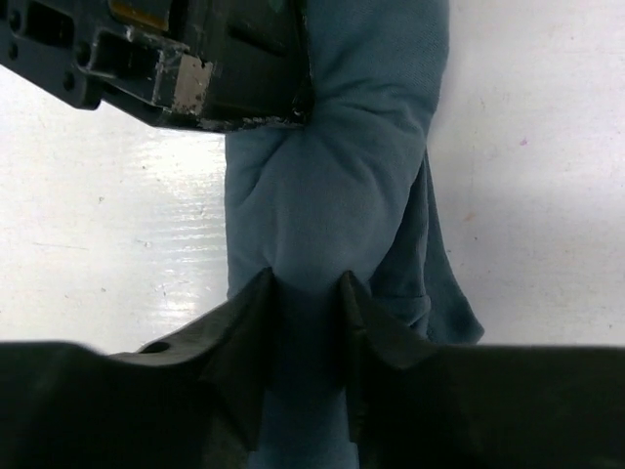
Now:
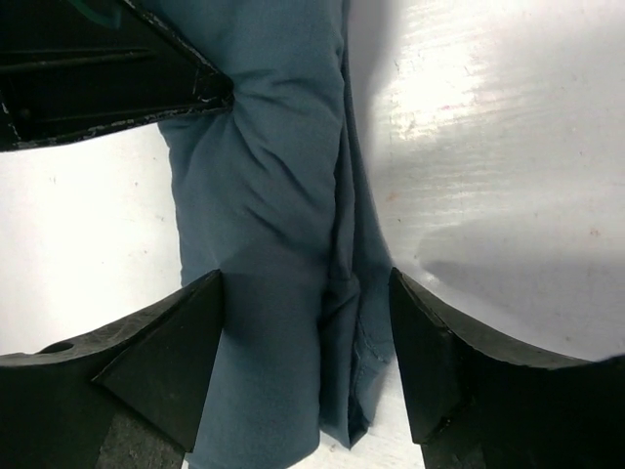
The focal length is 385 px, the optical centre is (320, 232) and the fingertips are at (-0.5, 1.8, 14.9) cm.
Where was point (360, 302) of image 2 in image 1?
[429, 321]
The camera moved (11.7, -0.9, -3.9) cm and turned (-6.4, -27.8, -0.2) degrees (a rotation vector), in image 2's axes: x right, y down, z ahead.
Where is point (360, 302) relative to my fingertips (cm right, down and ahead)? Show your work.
Match in image 1: (429, 321)
Lens distortion: small
Corrected for the turn = (429, 321) rotated by (6.4, 27.8, 0.2) degrees = (680, 298)
Disparity in x = 680 - 360 = 320 px
Pixels from centre = 680 - 320 = 360 px
Depth = (focal length * move right - pixels from centre * move ahead) / disparity = (385 * 11.7 - 360 * (-3.9)) / 320 = (4504.5 - (-1404)) / 320 = 5908.5 / 320 = 18.5 cm
Right of the camera = (x - centre x) * depth / focal length = (360 - 320) * 18.5 / 385 = 1.9 cm
Down from the camera = (y - centre y) * depth / focal length = (302 - 232) * 18.5 / 385 = 3.4 cm
Offset = (right, down, depth) - fingertips = (1.9, 3.4, 18.5) - (-0.5, 1.8, 14.9) = (2.4, 1.6, 3.6) cm
Is that point where the fingertips would close? no
